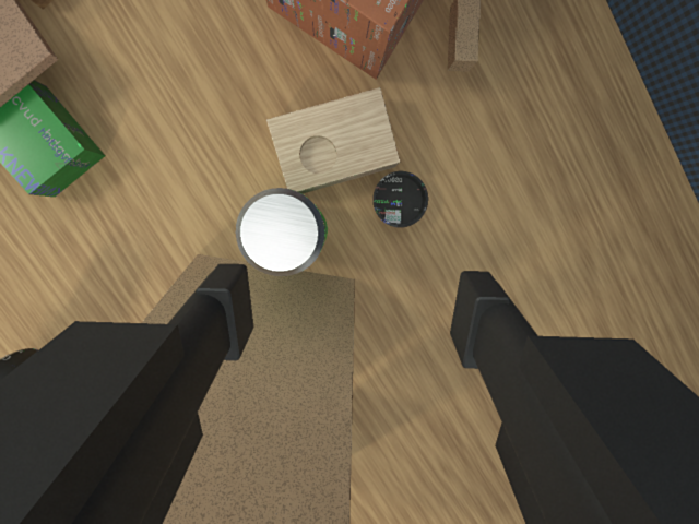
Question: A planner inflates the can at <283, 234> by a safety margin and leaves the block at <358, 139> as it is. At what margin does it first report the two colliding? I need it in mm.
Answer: 6 millimeters.

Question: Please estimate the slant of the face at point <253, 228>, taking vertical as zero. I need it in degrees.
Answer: 90°.

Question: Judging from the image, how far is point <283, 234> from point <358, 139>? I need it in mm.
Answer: 143 millimeters.

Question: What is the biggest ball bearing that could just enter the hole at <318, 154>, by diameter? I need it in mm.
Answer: 33 millimeters.

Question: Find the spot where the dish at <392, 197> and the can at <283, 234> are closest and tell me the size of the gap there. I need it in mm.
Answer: 47 millimeters.

